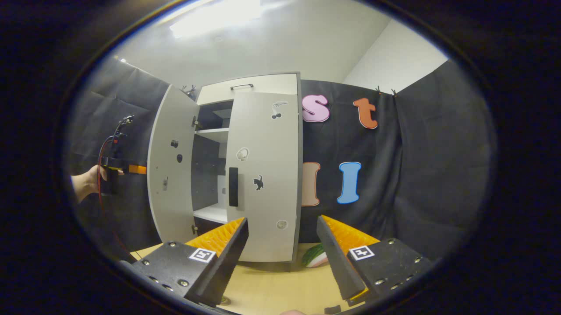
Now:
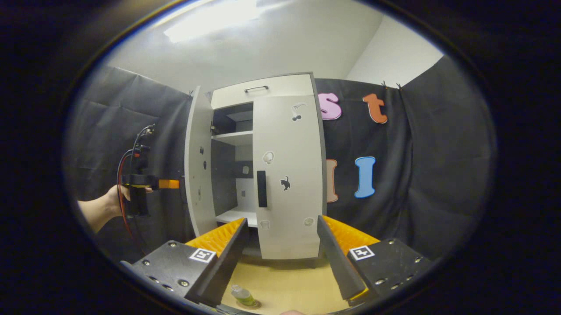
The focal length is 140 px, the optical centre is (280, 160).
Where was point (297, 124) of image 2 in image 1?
[276, 122]
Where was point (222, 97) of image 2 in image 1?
[209, 94]
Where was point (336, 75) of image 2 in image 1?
[330, 79]
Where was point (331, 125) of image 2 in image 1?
[317, 128]
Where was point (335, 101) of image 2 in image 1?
[324, 104]
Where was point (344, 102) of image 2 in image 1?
[333, 105]
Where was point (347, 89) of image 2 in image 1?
[338, 92]
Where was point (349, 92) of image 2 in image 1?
[340, 95]
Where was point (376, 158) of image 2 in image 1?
[362, 164]
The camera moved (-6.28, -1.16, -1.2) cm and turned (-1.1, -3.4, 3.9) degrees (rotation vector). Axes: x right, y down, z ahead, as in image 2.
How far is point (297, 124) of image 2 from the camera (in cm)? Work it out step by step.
In image 1: (276, 122)
Lens distortion: too large to triangulate
Depth ≈ 52.9 cm
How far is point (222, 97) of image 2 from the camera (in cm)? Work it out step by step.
In image 1: (209, 94)
Lens distortion: too large to triangulate
Depth ≈ 60.5 cm
